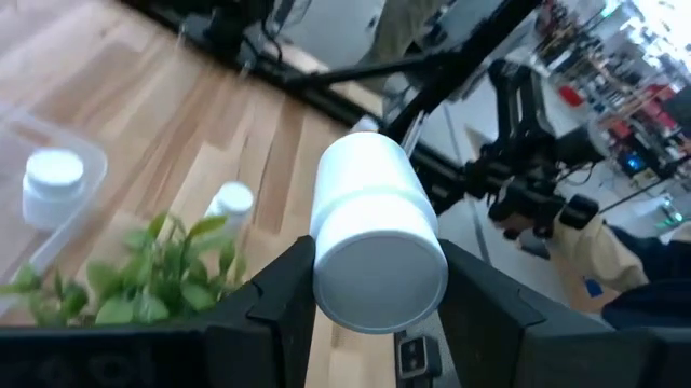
1. Point column 534, row 162 is how far from the camera?
0.692 metres
2. Compare the depth of point column 605, row 45 and point column 455, row 83; which is closer to the camera?
point column 455, row 83
3. How far off is point column 423, row 293 from whoever took this picture?
0.091 metres
4. Is point column 253, row 218 nearer the camera than point column 381, row 137, or is it the reverse?
point column 381, row 137
